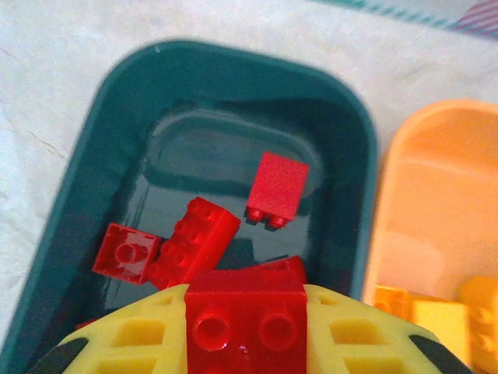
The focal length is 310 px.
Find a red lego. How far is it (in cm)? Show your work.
Position in the image: (245, 315)
Endpoints: (186, 322), (306, 322)
Apparent size = 306 - 186 = 120 px
Actual size ≈ 2.7 cm
Distance from the camera = focal length · actual size / apparent size = 310 · 2.7 / 120 = 7.0 cm
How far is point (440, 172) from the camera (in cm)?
23.3
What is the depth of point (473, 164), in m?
0.232
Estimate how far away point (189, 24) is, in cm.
25.5
